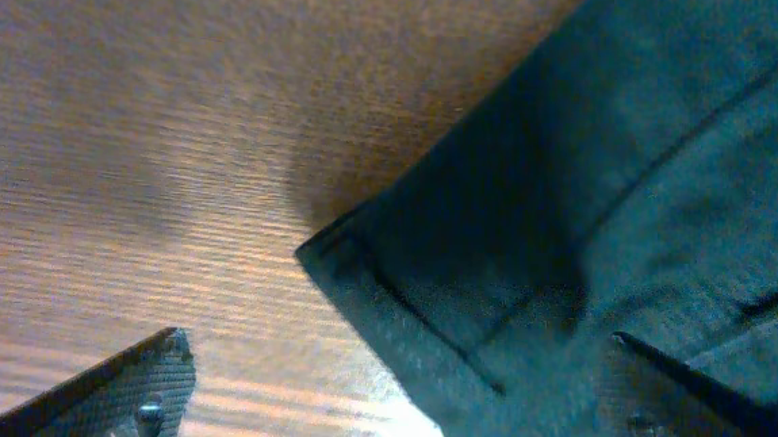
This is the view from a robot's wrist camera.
Input: how much do we shift the wrist sideways to center the fingers on the black garment at [612, 207]
A rough figure will do.
Output: 6cm right
Input: In the approach direction, what's the distance between the fingertips and the black garment at [612, 207]? A rough figure will do.
Output: About 3cm
Input: Teleop check: in the wrist view, should I jog up or down to line up with the black garment at [612, 207], and how far? A rough figure will do.
Output: 2cm up
